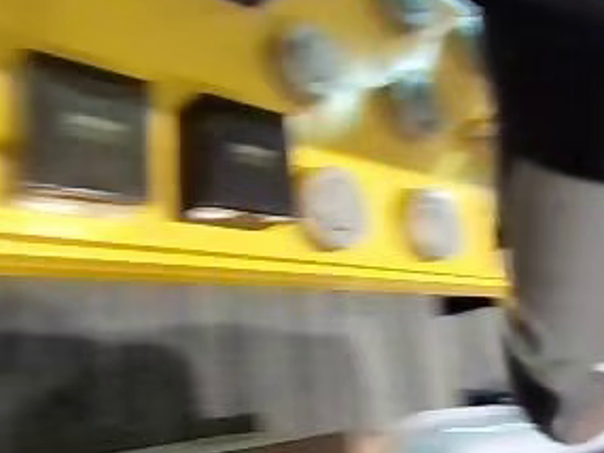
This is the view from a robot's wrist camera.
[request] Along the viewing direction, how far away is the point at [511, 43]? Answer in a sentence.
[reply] From where the picture was taken, the point at [511, 43] is about 3.3 inches away.
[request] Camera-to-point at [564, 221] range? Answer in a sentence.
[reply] Measured from the camera, the point at [564, 221] is 5.1 inches away.
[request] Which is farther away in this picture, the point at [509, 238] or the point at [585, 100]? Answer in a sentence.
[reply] Of the point at [509, 238] and the point at [585, 100], the one sitting further away is the point at [509, 238].
